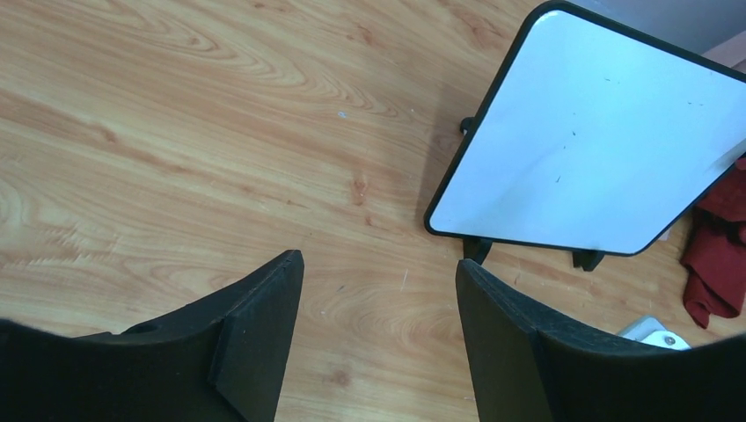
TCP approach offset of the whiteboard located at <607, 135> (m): 0.178
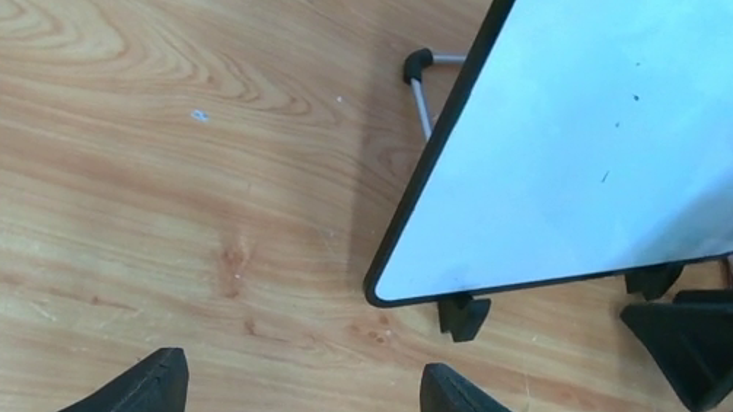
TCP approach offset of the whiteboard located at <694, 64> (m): 0.158
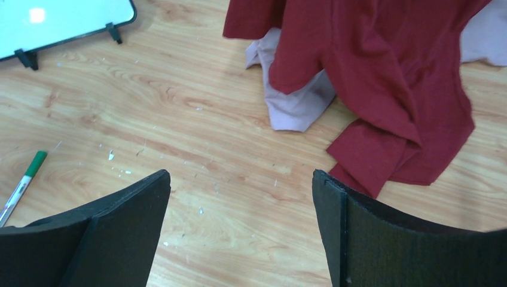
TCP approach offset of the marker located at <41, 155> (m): 0.159
